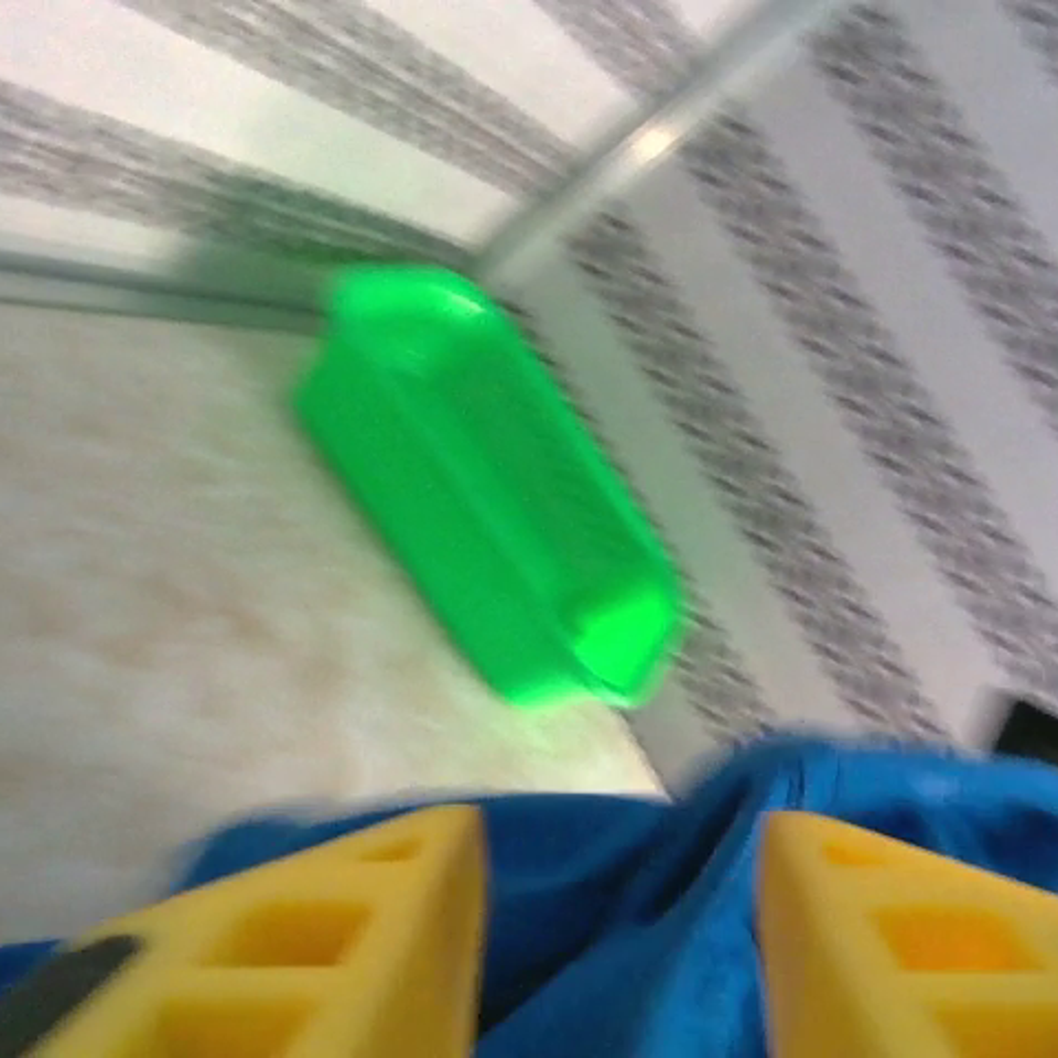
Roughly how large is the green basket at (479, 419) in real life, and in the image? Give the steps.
Actual span ≈ 36.4 cm
Opposite edges: (343, 279), (636, 704)
Apparent span = √((636 - 343)² + (704 - 279)²) = 516 px
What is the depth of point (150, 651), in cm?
44.3
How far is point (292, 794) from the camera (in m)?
0.468
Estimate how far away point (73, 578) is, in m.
0.429
